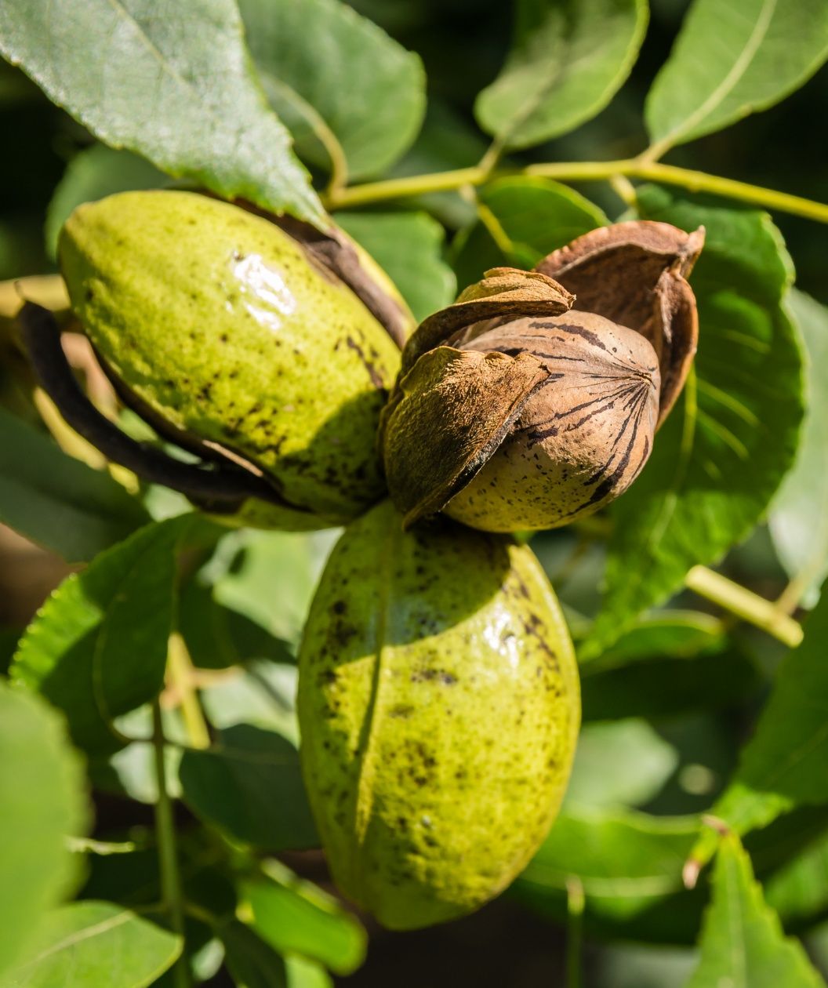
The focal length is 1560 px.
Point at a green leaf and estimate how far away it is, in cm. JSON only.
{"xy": [711, 420], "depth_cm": 20.6}
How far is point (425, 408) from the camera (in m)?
0.166
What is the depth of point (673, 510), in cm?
20.9
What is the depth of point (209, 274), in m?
0.173
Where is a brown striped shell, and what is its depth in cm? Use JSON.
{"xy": [546, 381], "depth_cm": 16.4}
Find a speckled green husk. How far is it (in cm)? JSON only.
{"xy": [435, 715], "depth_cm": 16.9}
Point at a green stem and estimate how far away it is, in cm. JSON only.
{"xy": [744, 604], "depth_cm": 24.0}
